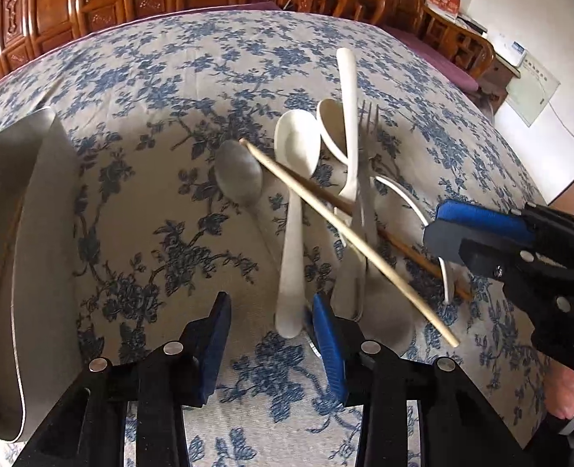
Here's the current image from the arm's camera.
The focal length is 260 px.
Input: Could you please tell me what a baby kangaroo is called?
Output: A joey
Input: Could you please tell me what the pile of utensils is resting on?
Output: The utensils are resting on a table covered with a floral cloth.
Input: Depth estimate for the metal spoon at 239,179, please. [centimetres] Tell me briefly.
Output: 16.3 centimeters from the camera.
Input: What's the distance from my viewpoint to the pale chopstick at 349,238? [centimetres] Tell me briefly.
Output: Close to 14.5 centimeters.
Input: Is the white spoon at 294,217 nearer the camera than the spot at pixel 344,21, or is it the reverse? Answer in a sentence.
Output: The white spoon at 294,217 is the nearer one.
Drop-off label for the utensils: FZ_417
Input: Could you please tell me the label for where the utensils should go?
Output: The utensils should go to the spot labelled FZ_417.
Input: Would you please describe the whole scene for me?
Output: A loose pile of cutlery and thin sticks lies on a table covered with a blue floral cloth. A grey container stands at the left, and dark gripper parts with blue pads reach in from the edges. Wooden furniture is visible in the background.
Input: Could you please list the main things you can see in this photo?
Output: Spoons, a fork, chopsticks, a grey container, a patterned tablecloth, wooden furniture
